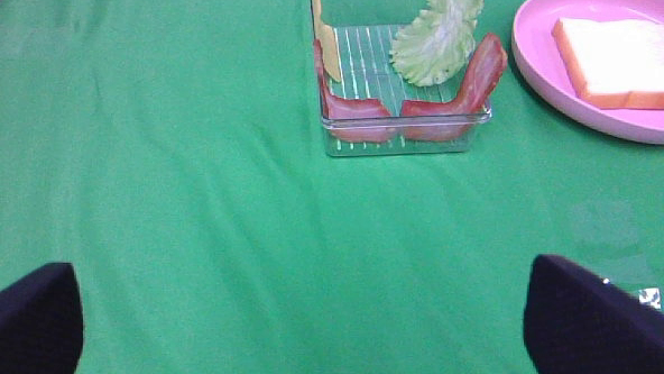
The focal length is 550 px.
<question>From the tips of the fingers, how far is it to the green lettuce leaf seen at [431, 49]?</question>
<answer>16.3in</answer>
